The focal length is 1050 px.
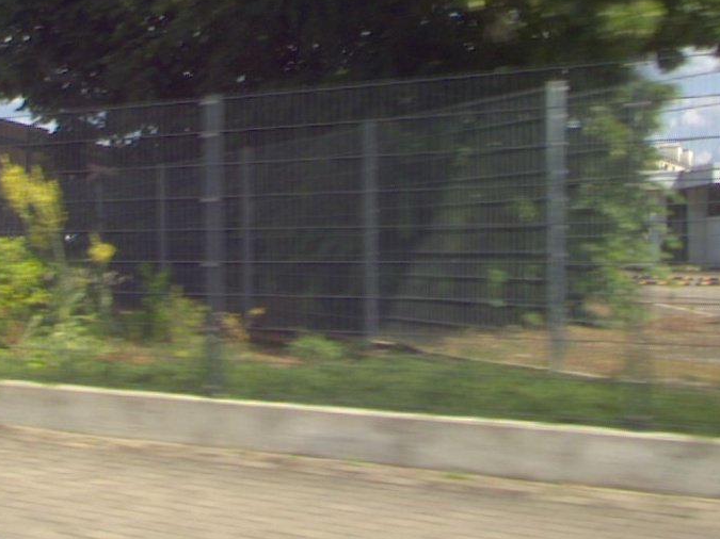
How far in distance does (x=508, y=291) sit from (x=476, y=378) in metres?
5.45

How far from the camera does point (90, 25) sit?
1609 cm

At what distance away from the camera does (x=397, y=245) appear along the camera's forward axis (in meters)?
12.3

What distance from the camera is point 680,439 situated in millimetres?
5680

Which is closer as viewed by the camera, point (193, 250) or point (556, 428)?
point (556, 428)

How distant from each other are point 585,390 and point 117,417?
9.83 feet

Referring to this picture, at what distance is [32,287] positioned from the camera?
10713 mm

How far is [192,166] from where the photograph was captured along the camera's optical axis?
1671cm

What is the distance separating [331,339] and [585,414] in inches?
200

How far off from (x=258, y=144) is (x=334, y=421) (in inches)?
360

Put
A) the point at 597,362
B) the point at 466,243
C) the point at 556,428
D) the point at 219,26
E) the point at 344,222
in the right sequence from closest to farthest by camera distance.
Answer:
the point at 556,428 → the point at 597,362 → the point at 466,243 → the point at 344,222 → the point at 219,26

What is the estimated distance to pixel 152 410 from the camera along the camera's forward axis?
6.75 m

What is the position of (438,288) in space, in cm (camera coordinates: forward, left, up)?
(1095, -76, -17)

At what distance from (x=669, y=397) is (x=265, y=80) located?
29.9 ft

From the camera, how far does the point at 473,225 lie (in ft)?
36.7

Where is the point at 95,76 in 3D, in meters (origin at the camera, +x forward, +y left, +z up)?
(17.10, 4.42, 3.13)

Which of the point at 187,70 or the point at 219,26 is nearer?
the point at 219,26

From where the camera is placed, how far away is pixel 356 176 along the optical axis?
1217 cm

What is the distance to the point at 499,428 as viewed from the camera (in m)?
5.95

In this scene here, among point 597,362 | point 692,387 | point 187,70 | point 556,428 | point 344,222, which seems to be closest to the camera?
point 556,428

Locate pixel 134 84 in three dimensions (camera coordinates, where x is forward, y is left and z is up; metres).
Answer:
(15.38, 3.38, 2.67)

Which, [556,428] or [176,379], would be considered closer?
[556,428]

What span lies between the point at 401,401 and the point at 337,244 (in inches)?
206
